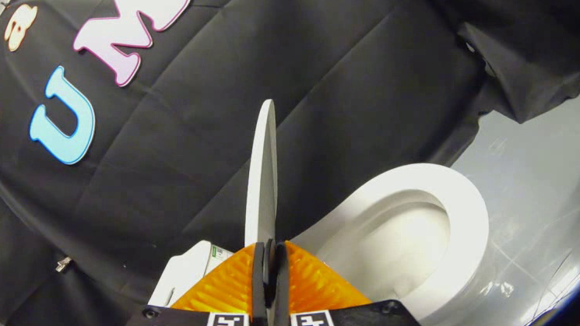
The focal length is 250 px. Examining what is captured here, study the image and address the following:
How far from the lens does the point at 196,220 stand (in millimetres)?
732

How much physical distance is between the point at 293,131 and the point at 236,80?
22.0 centimetres

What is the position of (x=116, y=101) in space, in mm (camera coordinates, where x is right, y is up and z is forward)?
(-502, 195, 596)

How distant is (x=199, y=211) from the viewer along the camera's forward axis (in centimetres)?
72.3

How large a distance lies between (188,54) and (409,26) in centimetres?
67.4

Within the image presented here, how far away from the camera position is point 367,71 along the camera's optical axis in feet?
2.151

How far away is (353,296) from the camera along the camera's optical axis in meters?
0.094

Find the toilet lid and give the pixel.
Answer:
(263,176)

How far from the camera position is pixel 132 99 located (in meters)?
0.602

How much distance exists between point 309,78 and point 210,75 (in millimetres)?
265

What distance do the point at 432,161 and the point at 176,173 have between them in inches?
31.87

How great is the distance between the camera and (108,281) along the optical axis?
0.769 metres

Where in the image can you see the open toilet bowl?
(416, 239)

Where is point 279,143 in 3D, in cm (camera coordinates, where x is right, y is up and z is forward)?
(-2.7, 6.0, 69.3)

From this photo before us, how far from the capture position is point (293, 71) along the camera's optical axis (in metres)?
0.636

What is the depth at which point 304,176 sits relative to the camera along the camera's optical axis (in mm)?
731

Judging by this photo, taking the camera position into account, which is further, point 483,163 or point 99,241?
point 99,241

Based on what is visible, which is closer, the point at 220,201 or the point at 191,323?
the point at 191,323

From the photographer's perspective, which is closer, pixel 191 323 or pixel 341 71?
pixel 191 323

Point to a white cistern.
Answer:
(189,274)
